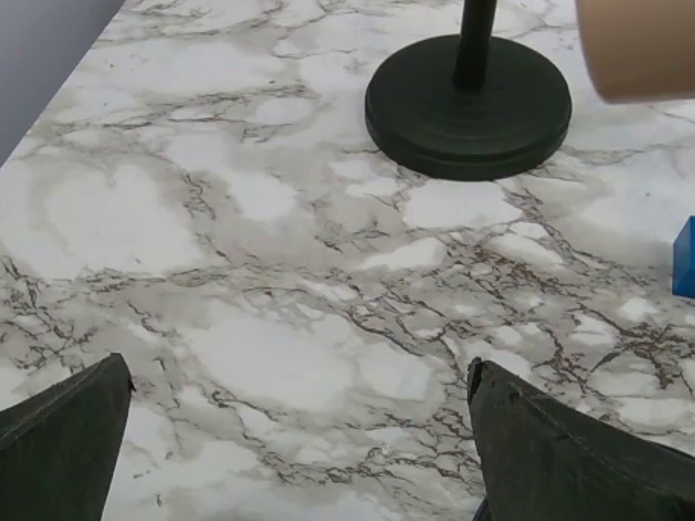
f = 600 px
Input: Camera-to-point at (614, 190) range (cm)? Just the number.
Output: 31.2
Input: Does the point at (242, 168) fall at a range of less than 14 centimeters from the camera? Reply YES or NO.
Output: NO
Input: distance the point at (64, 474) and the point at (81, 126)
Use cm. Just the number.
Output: 30.9
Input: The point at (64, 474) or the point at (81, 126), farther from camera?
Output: point at (81, 126)
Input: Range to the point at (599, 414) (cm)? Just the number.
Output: 23.5
